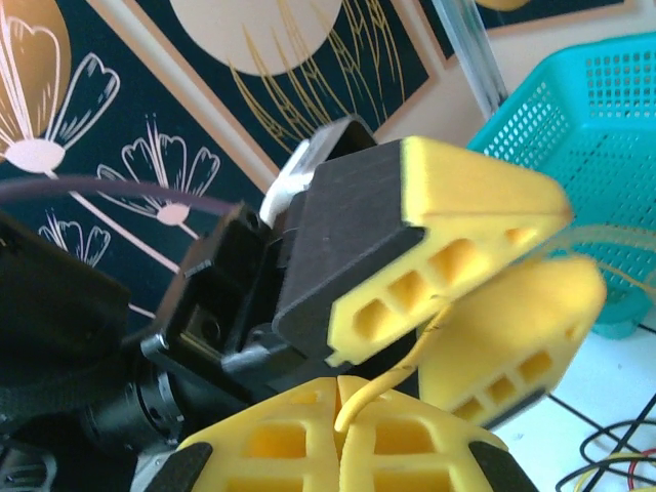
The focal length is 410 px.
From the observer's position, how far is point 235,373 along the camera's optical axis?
0.10 meters

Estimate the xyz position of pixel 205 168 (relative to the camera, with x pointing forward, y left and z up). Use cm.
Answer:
(57.3, 17.3, 11.6)

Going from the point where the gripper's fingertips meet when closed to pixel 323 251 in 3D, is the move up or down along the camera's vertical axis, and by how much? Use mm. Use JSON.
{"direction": "up", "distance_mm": 34}

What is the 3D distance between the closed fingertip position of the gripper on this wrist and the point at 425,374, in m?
0.04

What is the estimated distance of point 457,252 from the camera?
0.09m

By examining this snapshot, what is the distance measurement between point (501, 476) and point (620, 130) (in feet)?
1.99

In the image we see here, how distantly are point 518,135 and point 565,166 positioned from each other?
2.99 inches

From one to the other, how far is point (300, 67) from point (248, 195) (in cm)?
20.4

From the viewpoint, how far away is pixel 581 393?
35.6 centimetres

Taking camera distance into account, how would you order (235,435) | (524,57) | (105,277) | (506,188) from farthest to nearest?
(524,57)
(105,277)
(506,188)
(235,435)

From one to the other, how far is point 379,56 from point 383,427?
2.208ft

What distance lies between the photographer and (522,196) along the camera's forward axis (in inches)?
3.47

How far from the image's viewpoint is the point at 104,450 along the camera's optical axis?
172 mm

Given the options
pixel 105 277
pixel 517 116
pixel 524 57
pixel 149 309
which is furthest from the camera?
pixel 524 57

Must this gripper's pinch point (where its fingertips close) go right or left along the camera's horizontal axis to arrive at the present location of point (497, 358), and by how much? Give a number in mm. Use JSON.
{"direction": "right", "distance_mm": 44}

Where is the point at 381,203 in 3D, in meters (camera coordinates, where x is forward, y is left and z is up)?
(0.091, -0.012, 0.010)

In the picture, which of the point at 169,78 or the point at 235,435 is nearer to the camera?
the point at 235,435

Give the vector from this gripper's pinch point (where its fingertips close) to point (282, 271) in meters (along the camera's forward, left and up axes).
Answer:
(0.029, 0.016, 0.028)

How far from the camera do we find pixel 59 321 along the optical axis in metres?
0.14

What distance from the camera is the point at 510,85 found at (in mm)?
728

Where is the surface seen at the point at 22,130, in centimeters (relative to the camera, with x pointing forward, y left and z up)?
(46.3, 35.3, 13.8)

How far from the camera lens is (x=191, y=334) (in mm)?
106

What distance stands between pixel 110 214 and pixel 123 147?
3.57 inches

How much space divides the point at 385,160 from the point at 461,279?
0.116 ft

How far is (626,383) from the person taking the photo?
34.0cm

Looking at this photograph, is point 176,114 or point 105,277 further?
point 176,114

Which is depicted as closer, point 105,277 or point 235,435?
point 235,435
